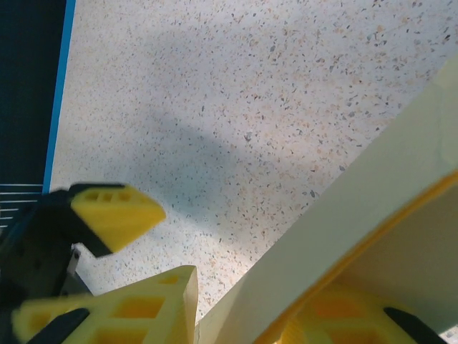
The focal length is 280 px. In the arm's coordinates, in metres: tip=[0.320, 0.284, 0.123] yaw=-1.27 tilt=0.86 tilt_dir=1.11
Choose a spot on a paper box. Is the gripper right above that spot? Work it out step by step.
Paper box: pixel (371, 222)
Going straight down, the gripper lands at: (346, 240)
Gap right in the image ≈ 0.046 m
Gap up in the image ≈ 0.021 m
Image right, in the arm's axes = (cos(yaw), sin(yaw)) = (cos(-1.27), sin(-1.27)) = (0.296, -0.955)
Image up, in the arm's axes = (-sin(yaw), cos(yaw)) = (0.955, 0.296)
Move = gap right × image right + gap up × image up = 0.046 × (0.296, -0.955) + 0.021 × (0.955, 0.296) = (0.034, -0.038) m
Target = tip + move = (0.320, 0.284) + (0.034, -0.038) = (0.354, 0.246) m
Length of the move = √(0.034² + (-0.038)²) = 0.051 m
Lined up (within 0.02 m)? 0.051 ≥ 0.02, so no
